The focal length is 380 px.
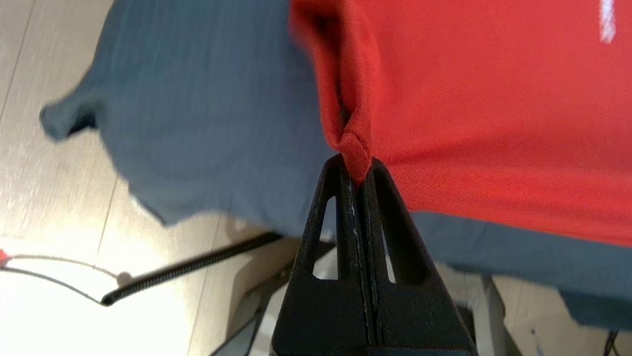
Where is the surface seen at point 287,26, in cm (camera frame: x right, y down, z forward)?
(-1.6, -8.4, 20.8)

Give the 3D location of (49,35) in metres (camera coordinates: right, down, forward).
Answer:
(-0.492, -0.263, 0.690)

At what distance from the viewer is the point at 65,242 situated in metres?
0.699

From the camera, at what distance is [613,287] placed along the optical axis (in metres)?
0.359

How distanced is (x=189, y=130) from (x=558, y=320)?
1.184 m

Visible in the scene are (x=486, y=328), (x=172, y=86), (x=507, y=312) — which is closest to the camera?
(x=172, y=86)

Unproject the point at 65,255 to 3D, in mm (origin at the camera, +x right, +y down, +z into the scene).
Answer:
(-468, 145, 700)

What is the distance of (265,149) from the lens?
9.00 inches

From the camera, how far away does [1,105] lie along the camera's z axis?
0.671m

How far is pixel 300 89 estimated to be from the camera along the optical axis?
216 mm

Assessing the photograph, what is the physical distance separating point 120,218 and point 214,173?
0.581 m

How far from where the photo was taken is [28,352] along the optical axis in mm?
687

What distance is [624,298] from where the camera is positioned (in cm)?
39.3

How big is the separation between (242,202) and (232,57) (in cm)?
10.0

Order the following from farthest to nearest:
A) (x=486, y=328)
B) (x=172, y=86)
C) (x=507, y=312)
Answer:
(x=507, y=312) > (x=486, y=328) > (x=172, y=86)

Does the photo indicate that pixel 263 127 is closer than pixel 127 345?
Yes

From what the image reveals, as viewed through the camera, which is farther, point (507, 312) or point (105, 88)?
point (507, 312)

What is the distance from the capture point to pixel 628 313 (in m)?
0.497

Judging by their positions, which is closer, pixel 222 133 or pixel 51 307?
pixel 222 133

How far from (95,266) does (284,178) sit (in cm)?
63.9

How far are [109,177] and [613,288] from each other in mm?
781

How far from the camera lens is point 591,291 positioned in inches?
14.76

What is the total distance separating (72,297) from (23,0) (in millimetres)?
550
